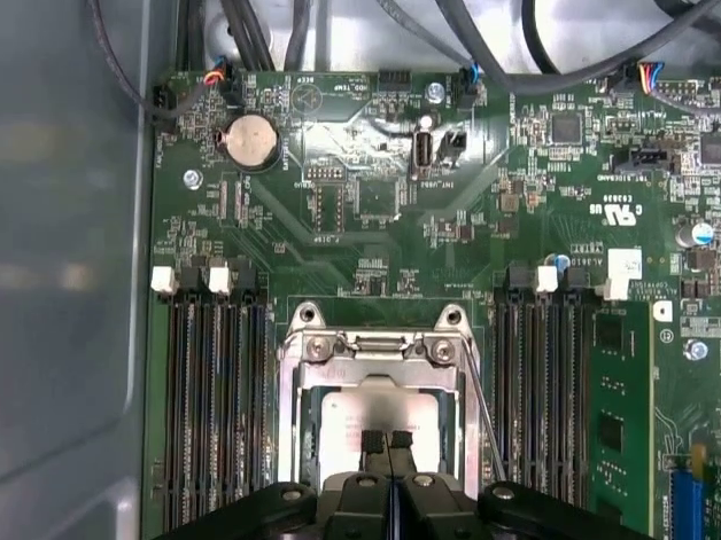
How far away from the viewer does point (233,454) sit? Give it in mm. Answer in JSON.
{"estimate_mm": 171}

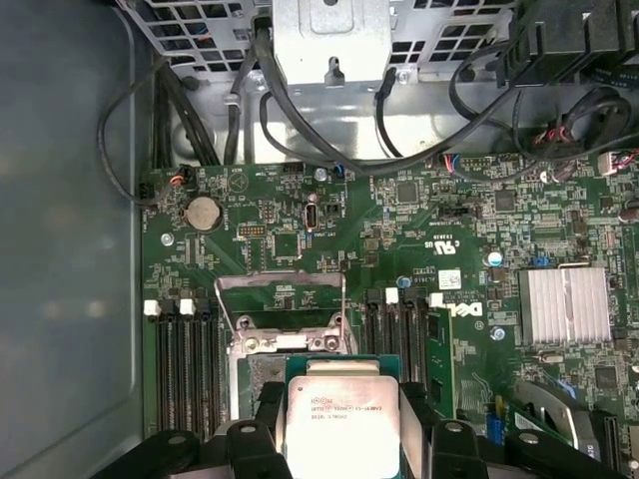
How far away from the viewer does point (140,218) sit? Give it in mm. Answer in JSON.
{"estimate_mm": 241}

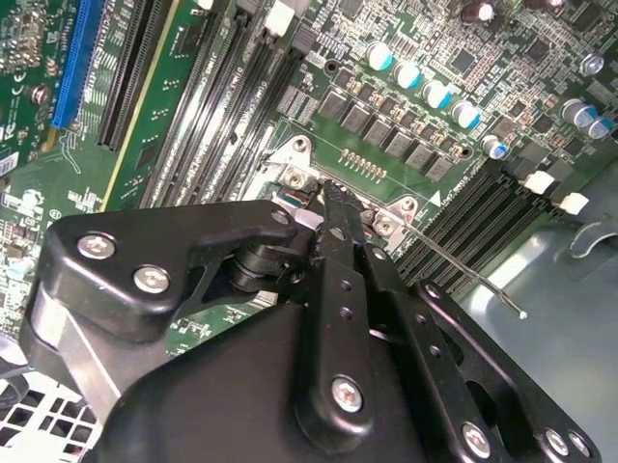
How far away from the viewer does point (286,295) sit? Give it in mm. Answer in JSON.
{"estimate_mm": 113}

